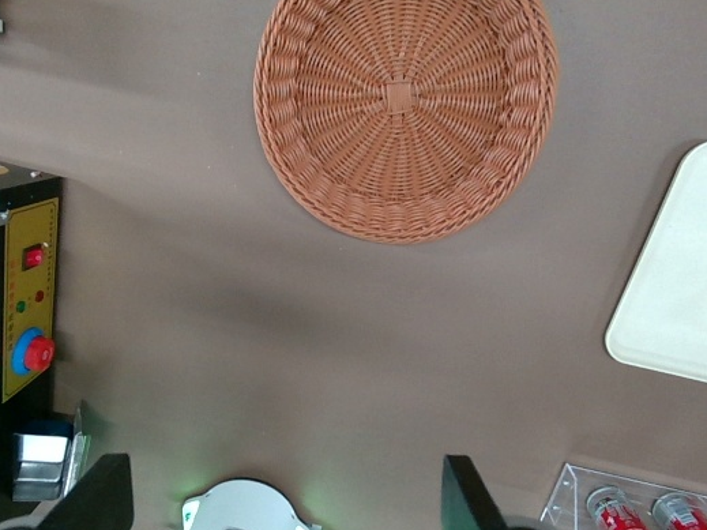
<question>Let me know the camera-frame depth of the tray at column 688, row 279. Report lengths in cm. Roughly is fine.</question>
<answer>62</answer>
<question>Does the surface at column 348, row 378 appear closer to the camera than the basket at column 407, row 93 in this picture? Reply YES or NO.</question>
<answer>NO.</answer>
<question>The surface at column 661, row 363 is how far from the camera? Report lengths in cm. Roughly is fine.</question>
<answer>65</answer>
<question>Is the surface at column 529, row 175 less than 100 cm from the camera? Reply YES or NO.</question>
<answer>YES.</answer>
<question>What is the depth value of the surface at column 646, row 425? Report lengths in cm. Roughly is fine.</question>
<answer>68</answer>
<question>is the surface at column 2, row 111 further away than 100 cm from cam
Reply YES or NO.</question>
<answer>NO.</answer>
